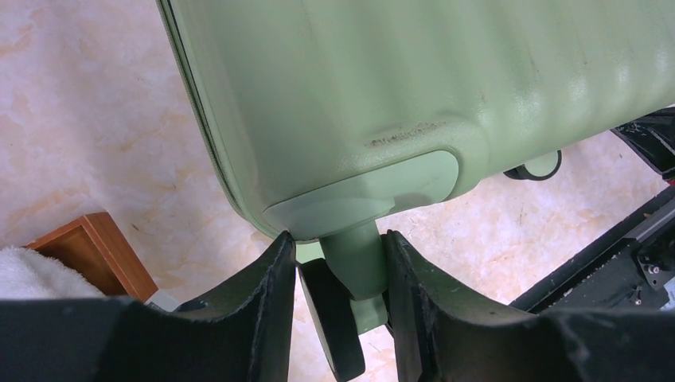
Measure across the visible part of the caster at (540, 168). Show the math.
True span ≈ 6.9 cm
Edges: (514, 179), (561, 161)
Span in pixels = sqrt((561 - 514)^2 + (179 - 161)^2) = 50 px
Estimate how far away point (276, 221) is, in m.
0.12
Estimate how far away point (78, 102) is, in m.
0.33
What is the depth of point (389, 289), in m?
0.12
